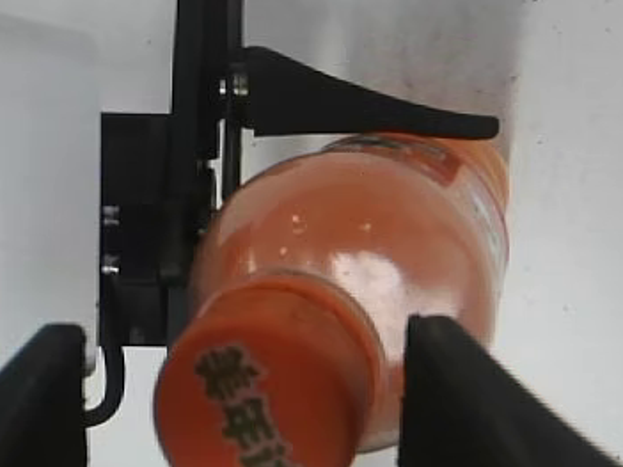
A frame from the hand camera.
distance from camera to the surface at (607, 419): 0.359 m
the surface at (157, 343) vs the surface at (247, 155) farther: the surface at (247, 155)
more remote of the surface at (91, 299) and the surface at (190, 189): the surface at (190, 189)
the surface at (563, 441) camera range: 0.089 m
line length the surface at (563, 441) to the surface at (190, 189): 0.143 m
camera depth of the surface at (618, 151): 0.337 m
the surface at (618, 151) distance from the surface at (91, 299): 0.239 m
